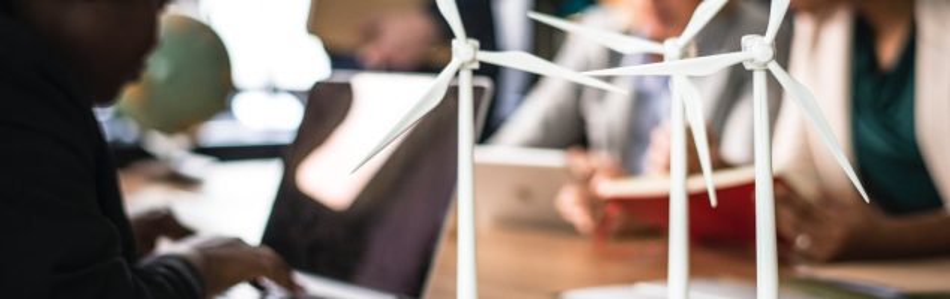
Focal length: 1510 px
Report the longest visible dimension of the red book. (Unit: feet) 0.6 feet
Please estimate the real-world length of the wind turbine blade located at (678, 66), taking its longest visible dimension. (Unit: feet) 0.4 feet
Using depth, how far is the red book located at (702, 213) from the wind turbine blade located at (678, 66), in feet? 2.3 feet
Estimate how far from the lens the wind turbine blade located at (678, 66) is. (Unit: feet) 3.7 feet
